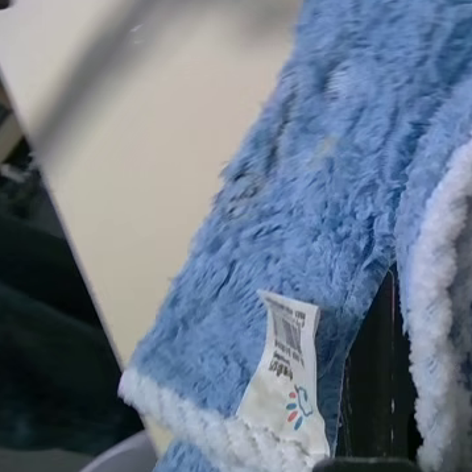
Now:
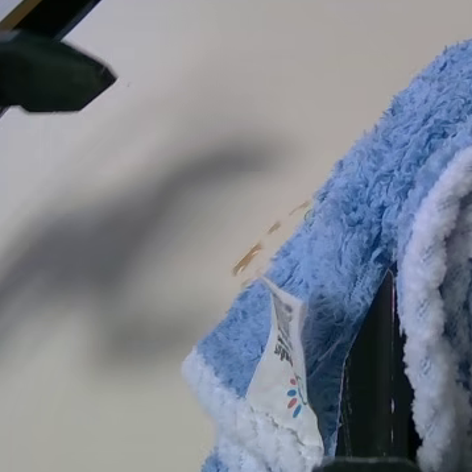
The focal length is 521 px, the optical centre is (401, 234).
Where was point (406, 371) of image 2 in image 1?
moved
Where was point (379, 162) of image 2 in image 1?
moved
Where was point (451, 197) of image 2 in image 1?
moved
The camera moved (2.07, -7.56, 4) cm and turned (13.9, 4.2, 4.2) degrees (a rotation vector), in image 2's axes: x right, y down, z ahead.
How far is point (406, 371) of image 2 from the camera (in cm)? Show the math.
In image 1: it moved, so can't triangulate
Estimated depth ≈ 8.9 cm
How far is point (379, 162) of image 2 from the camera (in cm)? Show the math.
In image 1: it moved, so can't triangulate
Estimated depth ≈ 12.2 cm
